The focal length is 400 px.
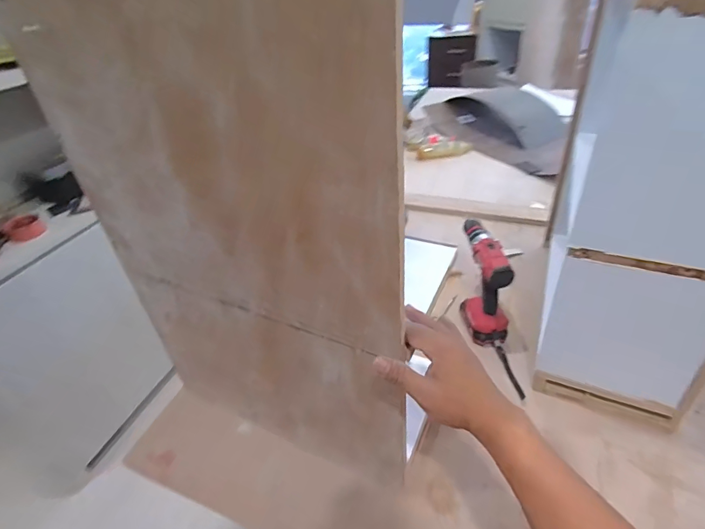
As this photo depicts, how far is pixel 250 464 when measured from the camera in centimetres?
74.5

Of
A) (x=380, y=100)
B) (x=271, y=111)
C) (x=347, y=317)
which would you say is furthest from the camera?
(x=347, y=317)

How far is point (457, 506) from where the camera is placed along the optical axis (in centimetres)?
65.7

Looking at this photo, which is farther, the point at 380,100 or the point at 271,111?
the point at 271,111

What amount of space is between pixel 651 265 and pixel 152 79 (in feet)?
2.15

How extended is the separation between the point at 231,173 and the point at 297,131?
10.8 centimetres

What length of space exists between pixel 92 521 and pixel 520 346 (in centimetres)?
170.2

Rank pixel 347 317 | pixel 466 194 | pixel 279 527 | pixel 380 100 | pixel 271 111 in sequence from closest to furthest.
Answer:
1. pixel 380 100
2. pixel 271 111
3. pixel 347 317
4. pixel 279 527
5. pixel 466 194

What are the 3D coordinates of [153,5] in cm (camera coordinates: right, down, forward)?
(-17.1, -22.4, 33.2)

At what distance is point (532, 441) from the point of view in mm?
369

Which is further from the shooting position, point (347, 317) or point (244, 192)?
point (347, 317)

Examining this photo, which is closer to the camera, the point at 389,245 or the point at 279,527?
the point at 389,245

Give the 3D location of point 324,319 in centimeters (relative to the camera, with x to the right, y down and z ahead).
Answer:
(-3.4, 6.5, 49.4)

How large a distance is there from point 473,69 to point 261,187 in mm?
2525

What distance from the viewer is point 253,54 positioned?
320 mm

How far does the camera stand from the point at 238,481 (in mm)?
732

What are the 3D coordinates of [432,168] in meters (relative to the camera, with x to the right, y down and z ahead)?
(0.277, -0.338, 1.382)

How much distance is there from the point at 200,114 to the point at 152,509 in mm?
1723

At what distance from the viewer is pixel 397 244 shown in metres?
0.37

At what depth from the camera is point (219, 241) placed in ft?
1.60

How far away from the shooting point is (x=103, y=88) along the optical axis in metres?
0.43

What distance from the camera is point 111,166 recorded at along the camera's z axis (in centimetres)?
51.8

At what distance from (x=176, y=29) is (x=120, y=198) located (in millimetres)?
288
